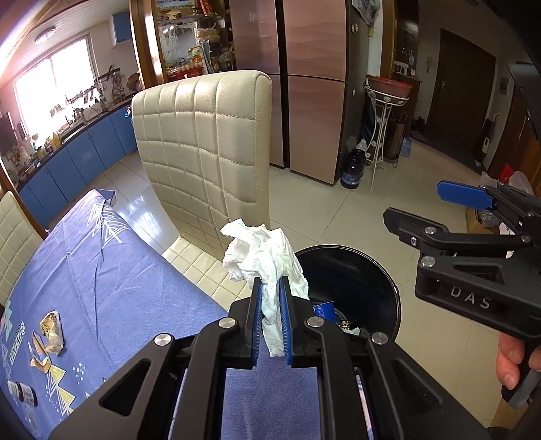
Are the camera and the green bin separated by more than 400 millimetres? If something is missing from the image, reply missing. missing
Give me the depth of the crumpled white tissue. I need it in mm. No need to be exact. Say it as you would aloud. If something is missing from the image, reply missing. one hundred twenty-six millimetres
Which is closer: the spot at pixel [172, 226], the black trash bin? If something is missing from the image, reply missing. the black trash bin
Please report the distance between the lens and the cream padded chair at [203, 152]. I need it in mm. No need to be exact. Say it as you would aloud. If something is missing from the image, reply missing. three hundred eighteen millimetres
Where in the image can you see the blue tablecloth? If something is missing from the image, reply missing. [101, 271]
